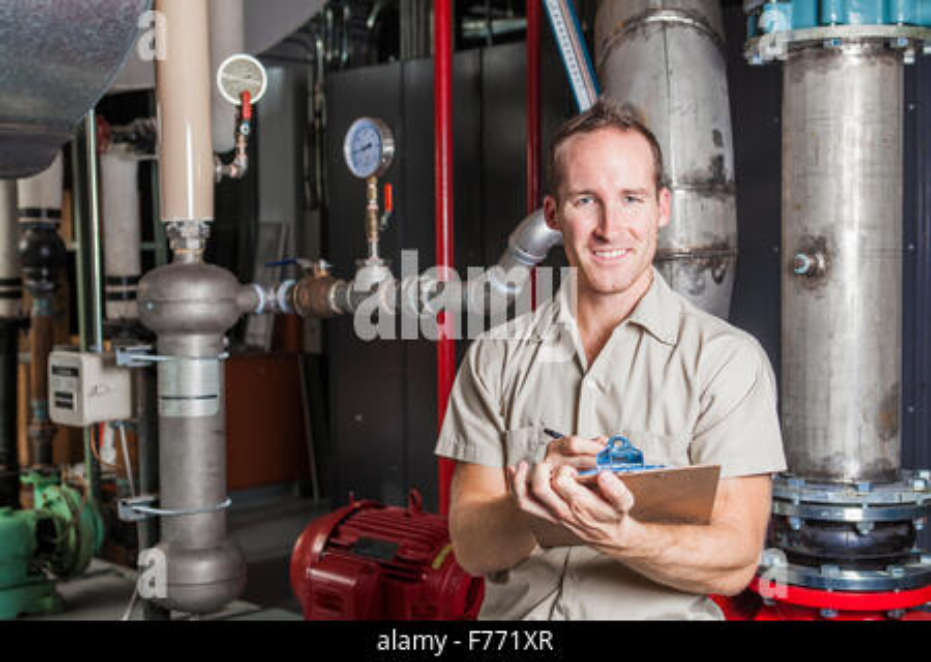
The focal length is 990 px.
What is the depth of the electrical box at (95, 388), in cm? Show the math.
Edges: (47, 387), (132, 387)
Physical size ≈ 28.5 cm
Size in the image = 132 - 47 = 85 px
Distance from the camera = focal length × physical size / size in the image = 990 × 28.5 / 85 = 331.9 cm
